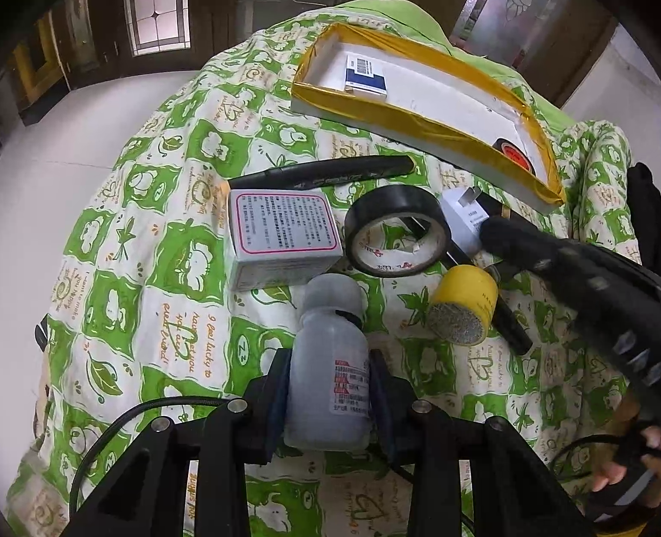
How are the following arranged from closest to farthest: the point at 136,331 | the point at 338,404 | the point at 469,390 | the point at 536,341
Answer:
the point at 338,404, the point at 136,331, the point at 469,390, the point at 536,341

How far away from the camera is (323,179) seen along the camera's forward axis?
0.161 m

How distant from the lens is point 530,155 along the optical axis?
0.250 m

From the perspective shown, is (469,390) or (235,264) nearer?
(235,264)

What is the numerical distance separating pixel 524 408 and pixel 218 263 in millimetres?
225

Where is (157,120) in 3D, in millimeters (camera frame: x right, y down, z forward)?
(-152, -136, 170)

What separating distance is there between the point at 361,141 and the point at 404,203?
10.9cm

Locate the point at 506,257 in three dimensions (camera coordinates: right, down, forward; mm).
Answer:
(77, -6, 96)

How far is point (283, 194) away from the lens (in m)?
0.111

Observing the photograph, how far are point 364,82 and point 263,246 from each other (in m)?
0.174

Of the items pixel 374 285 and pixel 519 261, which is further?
pixel 374 285

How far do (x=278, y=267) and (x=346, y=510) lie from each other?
0.404 ft

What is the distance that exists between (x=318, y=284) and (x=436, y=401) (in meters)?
0.097

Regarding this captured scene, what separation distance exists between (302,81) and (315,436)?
0.813 feet

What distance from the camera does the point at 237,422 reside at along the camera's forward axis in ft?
0.214

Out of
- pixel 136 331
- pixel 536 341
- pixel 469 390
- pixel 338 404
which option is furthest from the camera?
pixel 536 341

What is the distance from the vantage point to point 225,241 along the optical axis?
0.128m

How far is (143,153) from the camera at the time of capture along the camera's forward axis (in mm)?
145

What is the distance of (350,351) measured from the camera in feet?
0.321

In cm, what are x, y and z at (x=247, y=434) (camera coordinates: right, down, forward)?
(-2.5, 4.9, 6.4)

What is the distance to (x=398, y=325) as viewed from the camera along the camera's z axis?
0.144 meters

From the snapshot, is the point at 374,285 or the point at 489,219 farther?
the point at 374,285

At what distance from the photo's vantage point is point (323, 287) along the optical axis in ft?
0.395
